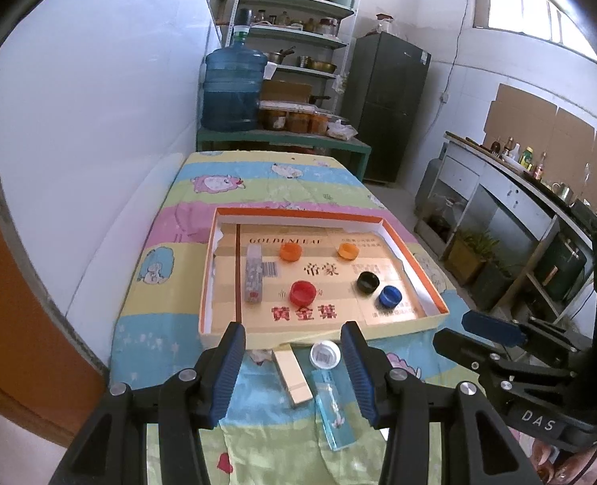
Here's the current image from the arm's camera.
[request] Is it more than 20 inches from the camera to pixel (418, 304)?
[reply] no
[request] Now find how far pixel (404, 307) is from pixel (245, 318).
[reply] 8.3 inches
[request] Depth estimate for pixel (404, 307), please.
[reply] 12.1 inches
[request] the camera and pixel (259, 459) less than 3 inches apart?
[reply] no
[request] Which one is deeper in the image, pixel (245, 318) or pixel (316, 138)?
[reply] pixel (316, 138)
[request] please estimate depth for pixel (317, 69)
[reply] 68.0 inches
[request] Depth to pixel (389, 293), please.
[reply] 12.3 inches
